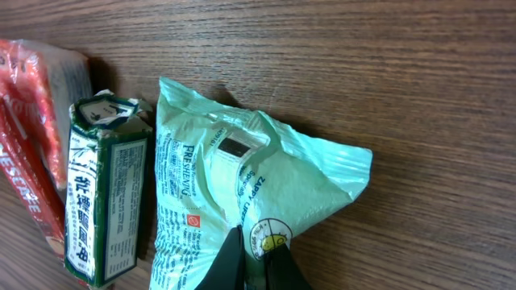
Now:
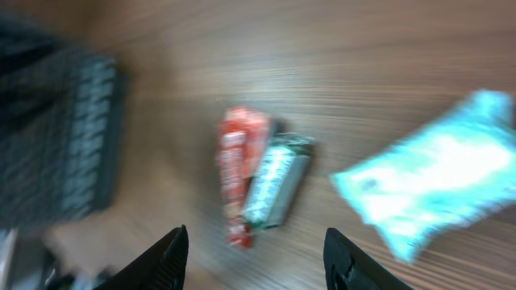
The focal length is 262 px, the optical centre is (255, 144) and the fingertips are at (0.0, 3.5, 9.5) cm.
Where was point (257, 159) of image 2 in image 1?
[60, 156]
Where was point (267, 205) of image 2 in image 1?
[87, 246]
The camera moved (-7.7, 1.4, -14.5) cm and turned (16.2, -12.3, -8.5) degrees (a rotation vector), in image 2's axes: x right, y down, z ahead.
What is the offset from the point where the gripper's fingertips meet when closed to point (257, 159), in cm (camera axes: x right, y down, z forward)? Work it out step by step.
Match in image 1: (60, 156)
Lens distortion: small
Without the rotation = (60, 156) rotated by (-16.2, 12.3, 8.5) degrees = (126, 204)
Disparity in x = 126 - 257 = -131 px
Pixels from centre = 126 - 255 = -129 px
Depth = (focal length × move right - pixels from centre × move ahead) / disparity = (262 × (-7.7) - (-129) × (-14.5)) / (-131) = (-2017.4 - 1870.5) / (-131) = -3887.9 / (-131) = 29.7 cm
Right of the camera = (x - centre x) × depth / focal length = (257 - 255) × 29.7 / 262 = 0.2 cm
Down from the camera = (y - centre y) × depth / focal length = (159 - 144) × 29.7 / 262 = 1.7 cm
Offset = (right, down, depth) - fingertips = (0.2, 1.7, 29.7) - (0.0, 3.5, 9.5) = (0.2, -1.8, 20.2) cm
Between the fingers? no
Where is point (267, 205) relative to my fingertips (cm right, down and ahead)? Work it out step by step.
Match in image 1: (87, 246)
Lens distortion: small
Without the rotation = (87, 246) rotated by (-16.2, 12.3, 8.5) degrees = (122, 300)
Disparity in x = 122 - 267 = -145 px
Pixels from centre = 122 - 255 = -133 px
Depth = (focal length × move right - pixels from centre × move ahead) / disparity = (262 × (-7.7) - (-133) × (-14.5)) / (-145) = (-2017.4 - 1928.5) / (-145) = -3945.9 / (-145) = 27.2 cm
Right of the camera = (x - centre x) × depth / focal length = (267 - 255) × 27.2 / 262 = 1.2 cm
Down from the camera = (y - centre y) × depth / focal length = (205 - 144) × 27.2 / 262 = 6.3 cm
Offset = (right, down, depth) - fingertips = (1.2, 6.3, 27.2) - (0.0, 3.5, 9.5) = (1.2, 2.8, 17.7) cm
Between the fingers? no
